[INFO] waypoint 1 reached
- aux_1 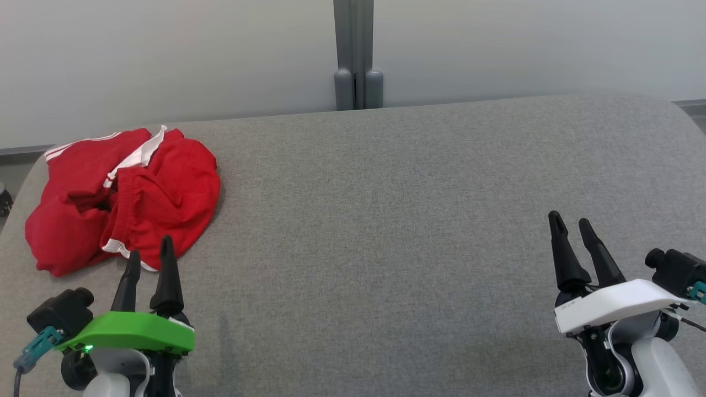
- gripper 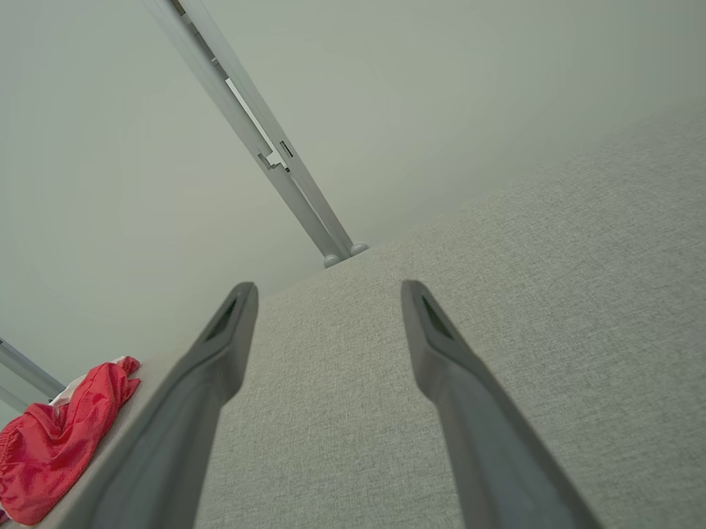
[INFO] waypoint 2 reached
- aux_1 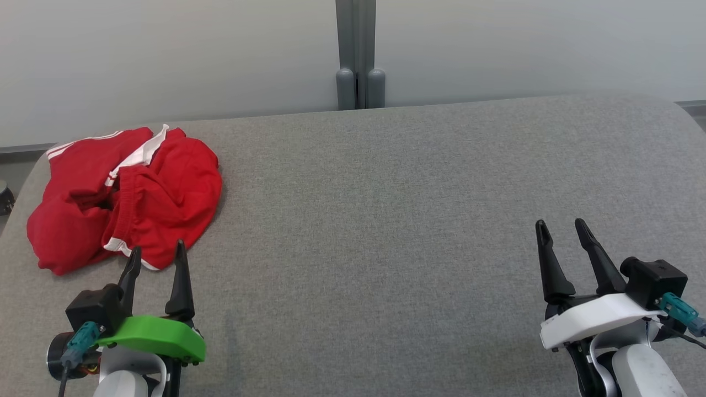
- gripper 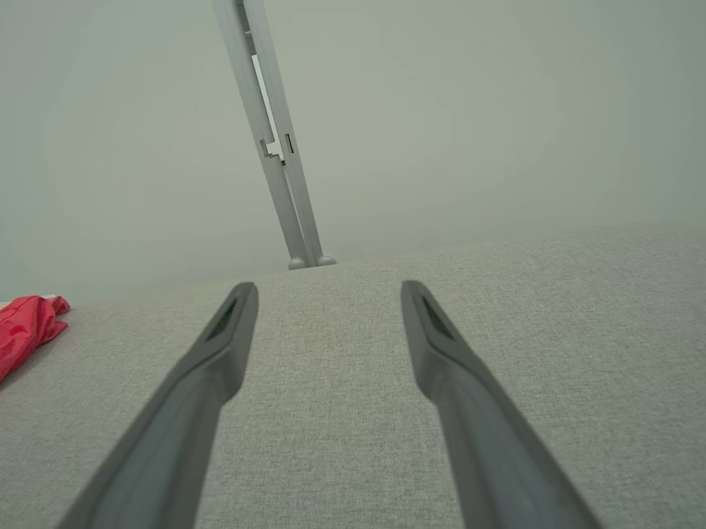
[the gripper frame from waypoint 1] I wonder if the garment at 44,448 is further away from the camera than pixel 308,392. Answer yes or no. yes
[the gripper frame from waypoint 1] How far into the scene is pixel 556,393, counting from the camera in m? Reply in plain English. Maybe 0.21 meters.
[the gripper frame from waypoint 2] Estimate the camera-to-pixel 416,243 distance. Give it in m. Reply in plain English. Close to 0.76 meters.
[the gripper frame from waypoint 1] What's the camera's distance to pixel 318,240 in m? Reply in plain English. Around 0.79 meters.
